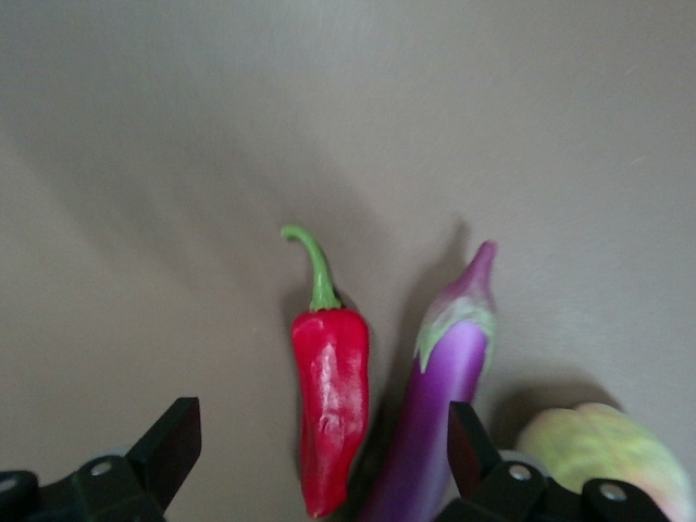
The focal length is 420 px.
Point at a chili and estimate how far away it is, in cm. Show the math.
Pixel: (330, 392)
Endpoints: (299, 372), (368, 366)
Span in pixels = √((368 − 299)² + (372 − 366)²) = 69 px
Physical span ≈ 3.6 cm
Depth = focal length × physical span ÷ span in pixels = 420 × 3.6 ÷ 69 = 21.9 cm
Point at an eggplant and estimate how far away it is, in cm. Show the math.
Pixel: (446, 381)
Endpoints: (410, 376), (473, 397)
Span in pixels = √((473 − 410)² + (397 − 376)²) = 66 px
Physical span ≈ 3.3 cm
Depth = focal length × physical span ÷ span in pixels = 420 × 3.3 ÷ 66 = 21.0 cm
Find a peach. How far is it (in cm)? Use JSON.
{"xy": [598, 446], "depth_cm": 21.1}
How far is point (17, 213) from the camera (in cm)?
24.2
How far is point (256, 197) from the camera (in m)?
0.23
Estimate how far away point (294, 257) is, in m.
0.24
